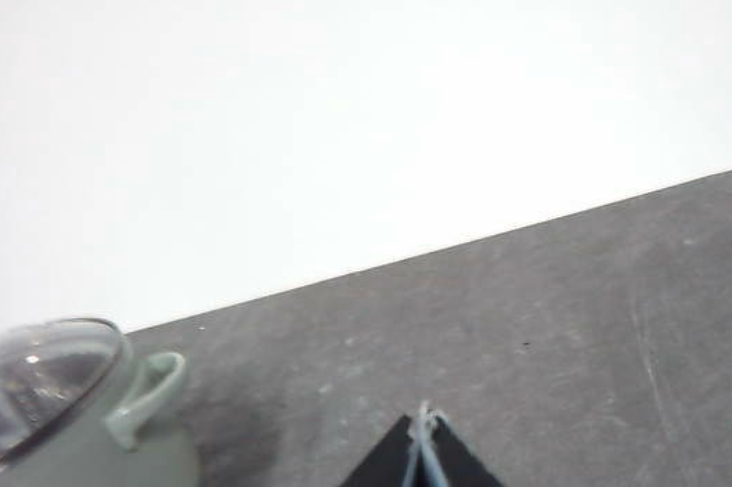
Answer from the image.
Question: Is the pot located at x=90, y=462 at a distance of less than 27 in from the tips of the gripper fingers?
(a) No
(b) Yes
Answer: b

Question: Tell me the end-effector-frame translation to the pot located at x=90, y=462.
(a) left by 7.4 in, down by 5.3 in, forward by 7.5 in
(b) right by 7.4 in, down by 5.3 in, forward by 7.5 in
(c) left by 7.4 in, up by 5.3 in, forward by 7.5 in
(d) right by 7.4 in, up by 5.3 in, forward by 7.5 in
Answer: a

